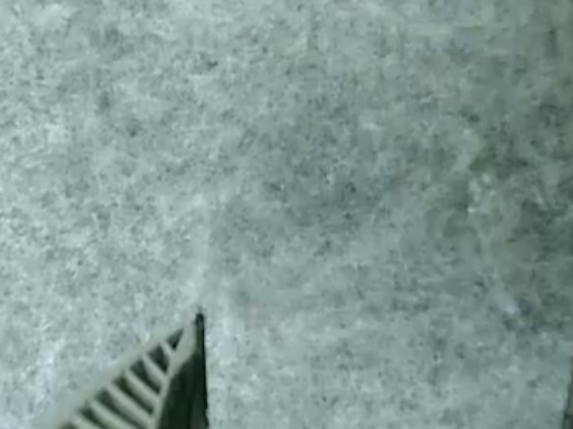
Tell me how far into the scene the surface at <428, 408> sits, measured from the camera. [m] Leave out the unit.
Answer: 0.153
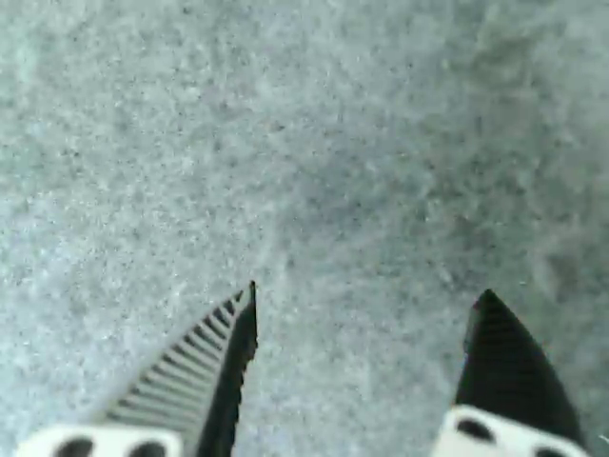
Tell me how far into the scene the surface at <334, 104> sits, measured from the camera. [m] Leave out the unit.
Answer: 0.153
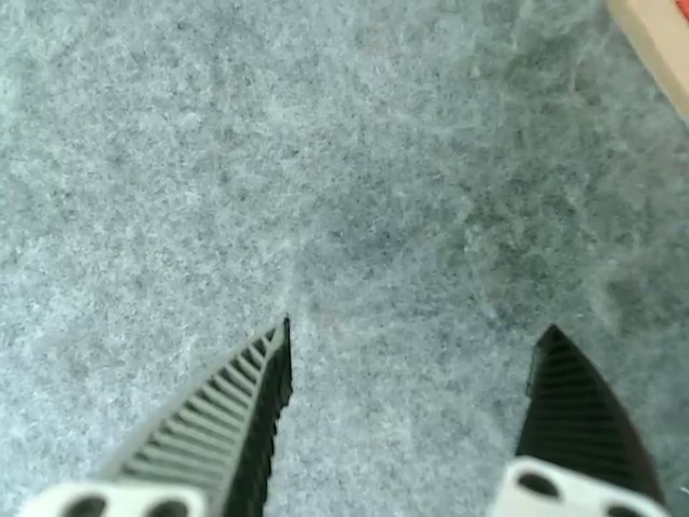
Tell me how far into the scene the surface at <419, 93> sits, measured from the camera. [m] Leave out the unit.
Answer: 0.148
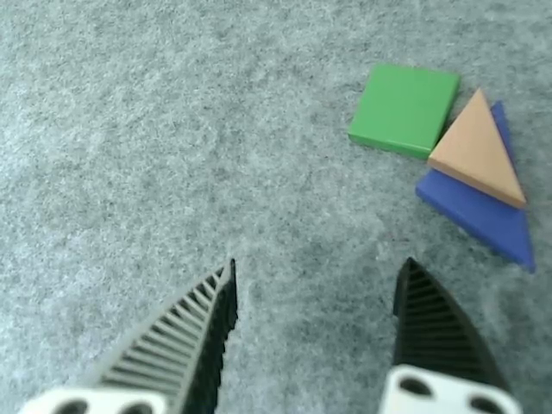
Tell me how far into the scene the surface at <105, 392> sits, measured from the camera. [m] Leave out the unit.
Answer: 0.073
